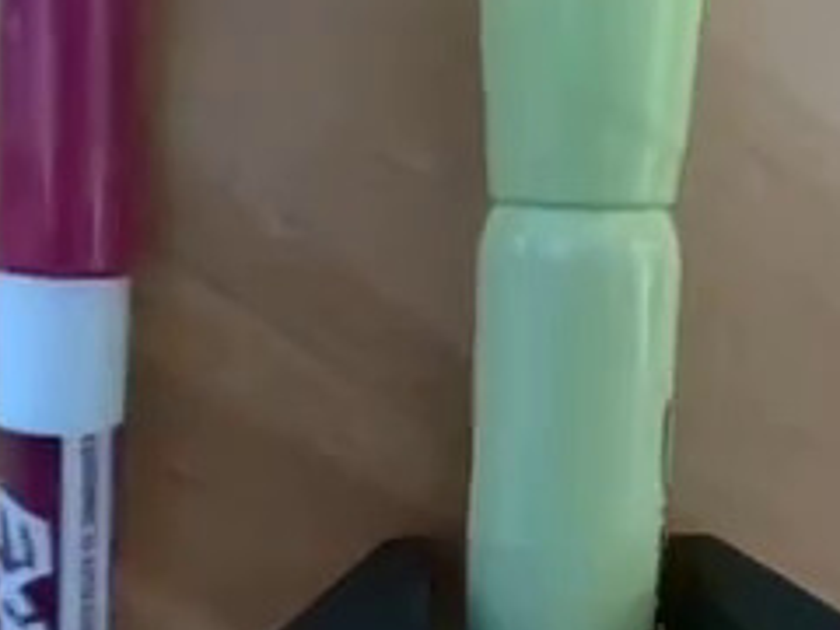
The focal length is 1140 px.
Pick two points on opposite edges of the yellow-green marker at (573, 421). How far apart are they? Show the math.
True size ≈ 1.6 cm
Edges: (478, 419), (667, 424)
Size in pixels = sqrt((667 - 478)^2 + (424 - 419)^2) = 189 px
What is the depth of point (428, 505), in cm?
11.1
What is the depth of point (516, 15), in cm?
8.9
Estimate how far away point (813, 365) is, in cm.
11.1
